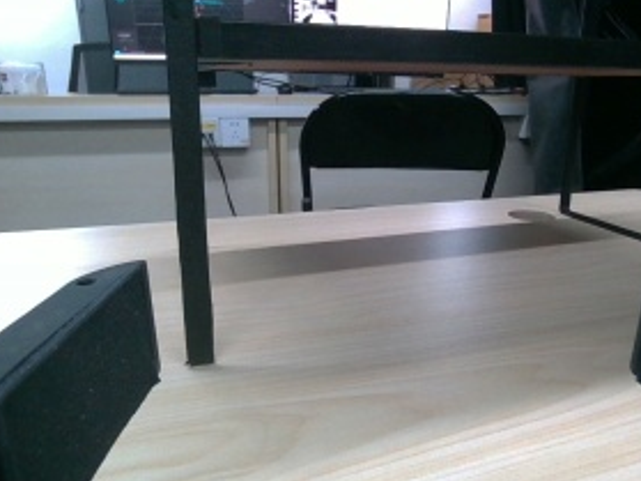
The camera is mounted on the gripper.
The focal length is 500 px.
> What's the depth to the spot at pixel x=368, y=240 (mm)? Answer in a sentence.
The z-distance from the camera to the spot at pixel x=368, y=240 is 467 mm.
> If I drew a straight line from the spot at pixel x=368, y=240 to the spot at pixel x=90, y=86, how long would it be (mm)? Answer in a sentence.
The distance from the spot at pixel x=368, y=240 to the spot at pixel x=90, y=86 is 2766 mm.
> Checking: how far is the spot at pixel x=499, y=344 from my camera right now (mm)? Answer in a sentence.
As far as I can tell, the spot at pixel x=499, y=344 is 274 mm from the camera.
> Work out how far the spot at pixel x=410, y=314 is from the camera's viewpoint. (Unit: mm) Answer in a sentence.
Looking through the camera, the spot at pixel x=410, y=314 is about 314 mm away.
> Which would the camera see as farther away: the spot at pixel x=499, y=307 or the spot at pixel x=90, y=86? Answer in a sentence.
Between the spot at pixel x=90, y=86 and the spot at pixel x=499, y=307, the one that lies farther from the camera is the spot at pixel x=90, y=86.
